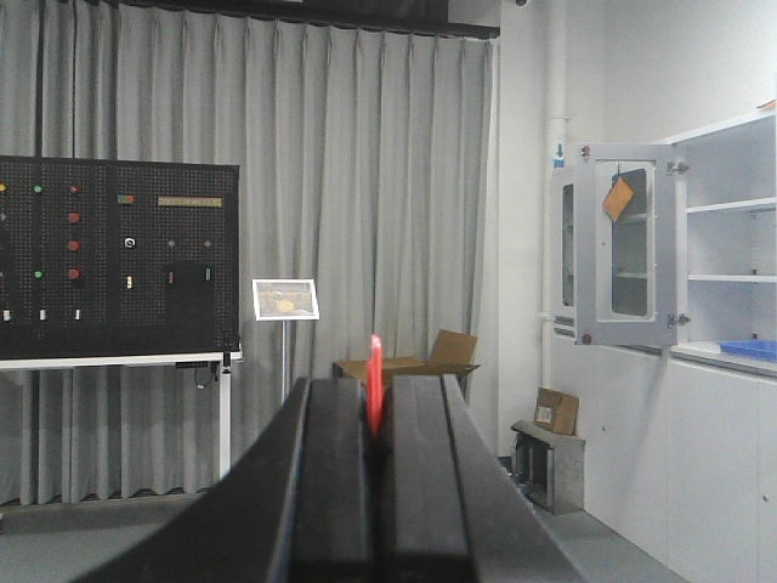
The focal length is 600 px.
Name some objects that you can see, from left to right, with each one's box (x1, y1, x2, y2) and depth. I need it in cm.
1. gray curtain: [0, 0, 494, 504], 329.7 cm
2. black pegboard: [0, 157, 239, 360], 232.3 cm
3. sign stand: [253, 279, 319, 403], 271.6 cm
4. open cardboard box: [334, 329, 478, 386], 305.5 cm
5. gray metal cabinet: [511, 420, 585, 514], 290.5 cm
6. small cardboard box: [534, 387, 579, 436], 298.2 cm
7. white cabinet: [548, 334, 669, 564], 265.3 cm
8. white cabinet: [550, 112, 777, 360], 238.2 cm
9. orange tag: [602, 177, 634, 222], 243.4 cm
10. white cabinet: [667, 360, 775, 583], 217.0 cm

